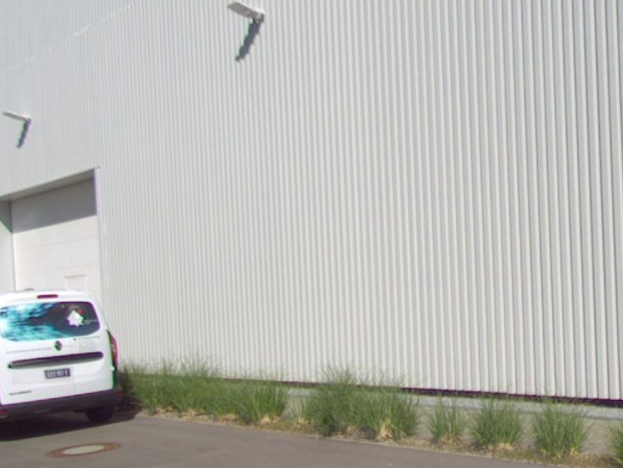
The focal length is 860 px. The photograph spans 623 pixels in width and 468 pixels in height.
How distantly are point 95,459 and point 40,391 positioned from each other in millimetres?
1973

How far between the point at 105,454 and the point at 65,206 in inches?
511

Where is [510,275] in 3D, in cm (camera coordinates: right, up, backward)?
(249, -49, -1045)

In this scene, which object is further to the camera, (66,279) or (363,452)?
(66,279)

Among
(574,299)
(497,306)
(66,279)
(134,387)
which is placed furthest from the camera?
(66,279)

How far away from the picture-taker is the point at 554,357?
989cm

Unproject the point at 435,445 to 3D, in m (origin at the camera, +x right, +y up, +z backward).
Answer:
(1.24, -2.06, -8.42)

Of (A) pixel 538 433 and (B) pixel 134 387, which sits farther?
(B) pixel 134 387

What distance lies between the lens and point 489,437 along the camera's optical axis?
753 centimetres

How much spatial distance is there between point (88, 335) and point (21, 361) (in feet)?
2.96

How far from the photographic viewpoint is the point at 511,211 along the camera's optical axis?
10.5m

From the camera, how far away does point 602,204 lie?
949cm

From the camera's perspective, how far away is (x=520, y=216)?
10.4 m

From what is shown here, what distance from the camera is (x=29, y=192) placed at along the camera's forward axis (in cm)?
2198

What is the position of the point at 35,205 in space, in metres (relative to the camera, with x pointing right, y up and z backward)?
(-6.83, 0.64, -23.30)

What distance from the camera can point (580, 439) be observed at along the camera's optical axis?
6948 mm

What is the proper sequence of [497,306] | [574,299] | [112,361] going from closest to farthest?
1. [574,299]
2. [497,306]
3. [112,361]

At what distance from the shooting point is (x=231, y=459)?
28.2ft

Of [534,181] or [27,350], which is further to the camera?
[27,350]

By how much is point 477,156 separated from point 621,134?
6.86ft

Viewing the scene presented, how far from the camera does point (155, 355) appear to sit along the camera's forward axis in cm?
1722

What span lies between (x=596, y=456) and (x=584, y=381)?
245 centimetres

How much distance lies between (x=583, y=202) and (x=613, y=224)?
49cm
